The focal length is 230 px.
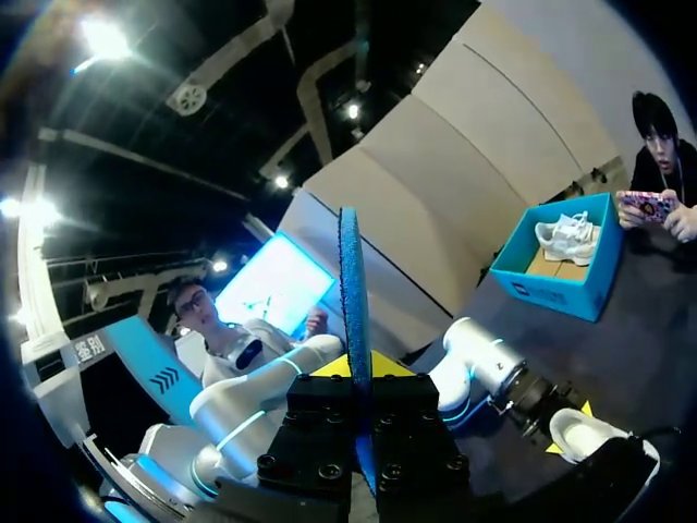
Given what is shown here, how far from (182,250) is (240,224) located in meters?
1.561

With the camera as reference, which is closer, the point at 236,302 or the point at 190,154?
the point at 236,302

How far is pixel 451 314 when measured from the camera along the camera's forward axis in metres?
1.852

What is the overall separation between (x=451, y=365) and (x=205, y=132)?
180.51 inches

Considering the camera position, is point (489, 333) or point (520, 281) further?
point (520, 281)

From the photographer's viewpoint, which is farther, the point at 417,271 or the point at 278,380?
the point at 417,271

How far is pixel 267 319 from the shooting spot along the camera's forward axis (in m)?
1.634

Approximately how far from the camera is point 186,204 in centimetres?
362.5

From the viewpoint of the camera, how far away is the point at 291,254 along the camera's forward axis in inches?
71.68

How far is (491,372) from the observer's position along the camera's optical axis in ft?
1.158

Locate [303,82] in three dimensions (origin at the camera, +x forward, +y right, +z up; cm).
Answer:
(331.1, -119.9, 366.6)

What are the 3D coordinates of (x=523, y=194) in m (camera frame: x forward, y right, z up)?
(1.888, 1.663, 0.768)

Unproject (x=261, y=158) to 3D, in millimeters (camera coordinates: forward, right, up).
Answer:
(4417, -2318, 2485)

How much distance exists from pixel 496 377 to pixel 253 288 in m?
1.725

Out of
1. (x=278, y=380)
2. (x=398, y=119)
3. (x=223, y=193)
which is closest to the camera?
(x=278, y=380)

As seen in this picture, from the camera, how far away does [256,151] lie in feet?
13.572

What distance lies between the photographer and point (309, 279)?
1.838m

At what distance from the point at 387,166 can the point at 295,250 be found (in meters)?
1.139

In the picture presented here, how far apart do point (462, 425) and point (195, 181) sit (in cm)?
512.8

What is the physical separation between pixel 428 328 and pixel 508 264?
1405 millimetres

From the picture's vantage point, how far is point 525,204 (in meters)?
1.914

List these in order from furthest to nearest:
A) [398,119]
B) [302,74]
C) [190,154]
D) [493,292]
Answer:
[302,74]
[190,154]
[398,119]
[493,292]

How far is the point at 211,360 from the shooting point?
0.718 m
